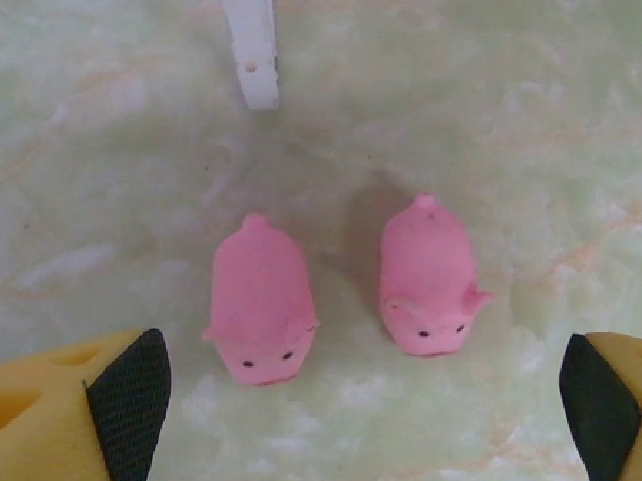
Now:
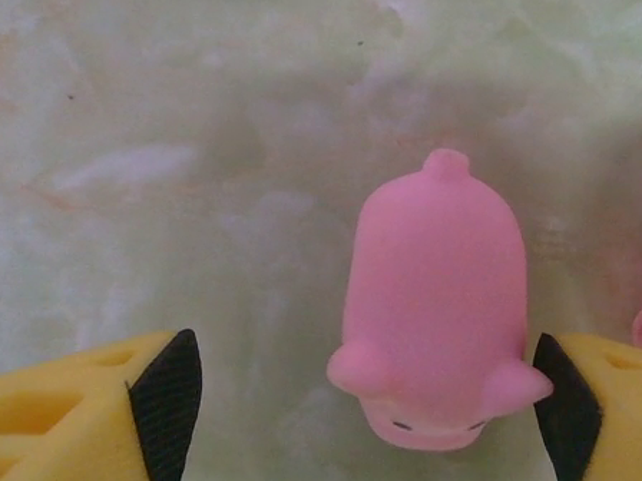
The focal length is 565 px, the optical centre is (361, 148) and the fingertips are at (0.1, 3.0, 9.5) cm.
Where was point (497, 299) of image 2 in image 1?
[288, 286]
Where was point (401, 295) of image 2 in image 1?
[237, 293]
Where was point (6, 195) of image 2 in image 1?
out of view
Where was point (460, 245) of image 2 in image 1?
[265, 261]
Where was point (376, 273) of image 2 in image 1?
[223, 286]
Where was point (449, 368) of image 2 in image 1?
[266, 324]
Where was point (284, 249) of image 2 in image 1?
[173, 296]
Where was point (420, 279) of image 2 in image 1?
[246, 283]
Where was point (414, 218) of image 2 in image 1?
[239, 252]
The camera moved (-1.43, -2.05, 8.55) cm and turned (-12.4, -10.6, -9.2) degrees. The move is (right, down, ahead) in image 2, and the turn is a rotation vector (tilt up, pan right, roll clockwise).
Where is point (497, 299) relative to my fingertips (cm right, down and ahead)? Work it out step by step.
Same point in image 1: (288, 286)
Lens distortion: small
Without the rotation = (288, 286) rotated by (12.4, 10.6, 9.2) degrees = (383, 156)
Parallax in y = 156 - 299 = -143 px
Pixels from centre = 156 - 148 = 8 px
Depth = (focal length * move down - pixels from centre * move ahead) / parallax = (565 * (-2.05) - 8 * 8.55) / (-143) = (-1158.25 - 68.4) / (-143) = -1226.65 / (-143) = 8.6 cm
Right of the camera = (x - centre x) * depth / focal length = (497 - 361) * 8.6 / 565 = 2.1 cm
Down from the camera = (y - centre y) * depth / focal length = (299 - 148) * 8.6 / 565 = 2.3 cm
Offset = (right, down, depth) - fingertips = (2.1, 2.3, 8.6) - (0.1, 3.0, 9.5) = (2.0, -0.7, -0.9) cm
Would the fingertips close on that exact spot? maybe
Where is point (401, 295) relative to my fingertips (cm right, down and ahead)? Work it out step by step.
Same point in image 1: (237, 293)
Lens distortion: small
Without the rotation = (237, 293) rotated by (12.4, 10.6, 9.2) degrees = (335, 154)
Parallax in y = 154 - 295 = -141 px
Pixels from centre = 154 - 148 = 6 px
Depth = (focal length * move down - pixels from centre * move ahead) / parallax = (565 * (-2.05) - 6 * 8.55) / (-141) = (-1158.25 - 51.3) / (-141) = -1209.55 / (-141) = 8.6 cm
Right of the camera = (x - centre x) * depth / focal length = (401 - 361) * 8.6 / 565 = 0.6 cm
Down from the camera = (y - centre y) * depth / focal length = (295 - 148) * 8.6 / 565 = 2.2 cm
Offset = (right, down, depth) - fingertips = (0.6, 2.2, 8.6) - (0.1, 3.0, 9.5) = (0.5, -0.8, -0.9) cm
Would the fingertips close on that exact spot? maybe
